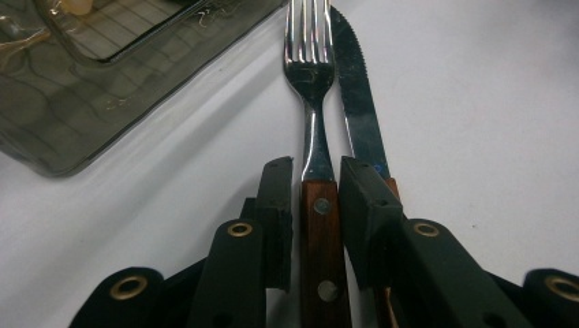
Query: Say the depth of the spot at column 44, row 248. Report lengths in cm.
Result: 10.1 cm.
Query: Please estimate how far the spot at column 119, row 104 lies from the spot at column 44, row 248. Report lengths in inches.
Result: 2.2 in.
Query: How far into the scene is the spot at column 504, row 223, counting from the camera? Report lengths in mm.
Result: 112 mm.
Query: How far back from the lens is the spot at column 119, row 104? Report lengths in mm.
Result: 110 mm.
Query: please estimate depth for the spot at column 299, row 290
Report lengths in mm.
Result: 83 mm.
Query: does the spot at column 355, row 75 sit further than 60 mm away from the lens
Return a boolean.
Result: True
